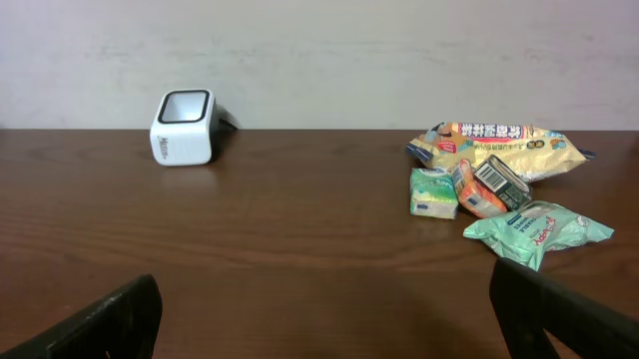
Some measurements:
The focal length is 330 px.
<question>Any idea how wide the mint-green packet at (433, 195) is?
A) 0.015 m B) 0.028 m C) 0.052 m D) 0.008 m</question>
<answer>C</answer>
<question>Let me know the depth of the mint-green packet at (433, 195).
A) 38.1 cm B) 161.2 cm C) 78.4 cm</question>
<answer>A</answer>
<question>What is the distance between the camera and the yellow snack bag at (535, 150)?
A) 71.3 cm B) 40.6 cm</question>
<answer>B</answer>
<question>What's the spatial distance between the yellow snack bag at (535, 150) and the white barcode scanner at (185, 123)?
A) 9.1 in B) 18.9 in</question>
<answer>B</answer>
